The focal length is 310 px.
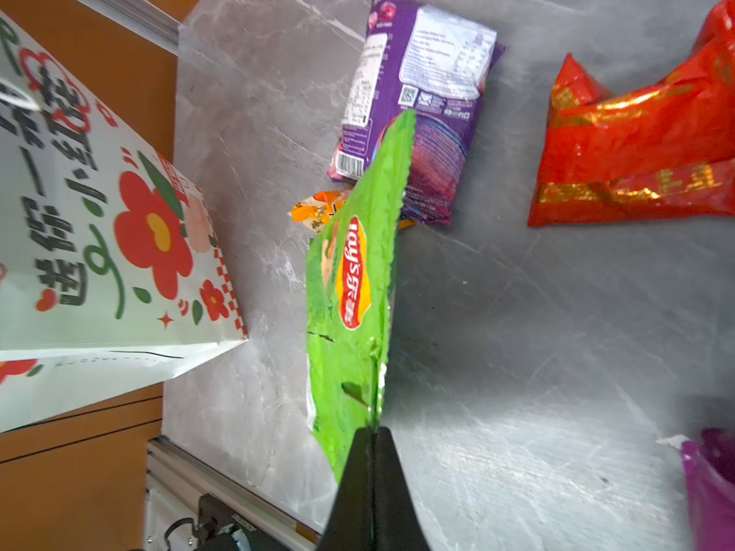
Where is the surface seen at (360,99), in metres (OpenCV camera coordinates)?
(-0.005, -0.126, 0.233)

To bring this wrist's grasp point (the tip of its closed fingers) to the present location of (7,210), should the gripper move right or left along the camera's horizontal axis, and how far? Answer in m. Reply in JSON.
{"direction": "left", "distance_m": 0.197}

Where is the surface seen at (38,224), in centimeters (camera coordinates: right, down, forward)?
(-19.3, -2.8, 18.4)

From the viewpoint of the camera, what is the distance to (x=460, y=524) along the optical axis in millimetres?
212

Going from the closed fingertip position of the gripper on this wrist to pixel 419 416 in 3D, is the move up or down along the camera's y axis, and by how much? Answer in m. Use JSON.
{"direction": "down", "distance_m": 0.051}

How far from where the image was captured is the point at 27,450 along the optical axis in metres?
0.452

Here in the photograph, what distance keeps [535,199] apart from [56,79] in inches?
13.67

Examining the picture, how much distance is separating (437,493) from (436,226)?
0.592ft

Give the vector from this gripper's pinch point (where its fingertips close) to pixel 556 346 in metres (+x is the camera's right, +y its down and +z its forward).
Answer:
(0.111, -0.009, 0.086)

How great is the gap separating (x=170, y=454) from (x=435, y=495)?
471 mm

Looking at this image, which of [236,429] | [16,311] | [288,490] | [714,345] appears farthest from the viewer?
[236,429]

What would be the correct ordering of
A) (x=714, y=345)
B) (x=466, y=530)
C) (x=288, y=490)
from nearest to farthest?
(x=714, y=345)
(x=466, y=530)
(x=288, y=490)

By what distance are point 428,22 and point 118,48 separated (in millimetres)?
653

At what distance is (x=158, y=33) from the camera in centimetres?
59.9

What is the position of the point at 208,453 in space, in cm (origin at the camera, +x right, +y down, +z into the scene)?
(-21.5, 22.5, 42.9)

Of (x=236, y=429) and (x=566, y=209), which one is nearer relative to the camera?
(x=566, y=209)

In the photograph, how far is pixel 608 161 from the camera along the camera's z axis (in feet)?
0.473

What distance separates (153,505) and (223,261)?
42.8cm

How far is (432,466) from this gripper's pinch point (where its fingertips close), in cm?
16.0

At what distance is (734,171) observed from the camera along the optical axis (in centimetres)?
13.0

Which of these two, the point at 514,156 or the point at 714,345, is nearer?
the point at 714,345

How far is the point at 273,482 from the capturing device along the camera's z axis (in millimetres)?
339

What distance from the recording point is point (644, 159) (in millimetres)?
138

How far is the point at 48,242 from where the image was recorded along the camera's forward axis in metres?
0.187

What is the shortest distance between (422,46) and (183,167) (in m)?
0.491

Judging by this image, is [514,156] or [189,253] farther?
[189,253]

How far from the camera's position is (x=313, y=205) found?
272 mm
